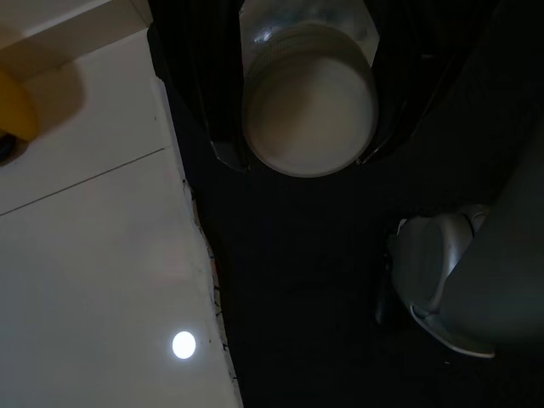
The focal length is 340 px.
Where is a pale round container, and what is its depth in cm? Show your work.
Location: (308, 111)
Edge pixels: (311, 25), (311, 176)
Size in the image = 176 - 25 = 151 px
Physical size ~ 3.9 cm
Depth = focal length * physical size / size in the image = 340 * 3.9 / 151 = 8.8 cm
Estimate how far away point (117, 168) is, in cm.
69.9
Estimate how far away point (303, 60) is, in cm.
7.9
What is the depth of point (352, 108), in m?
0.08
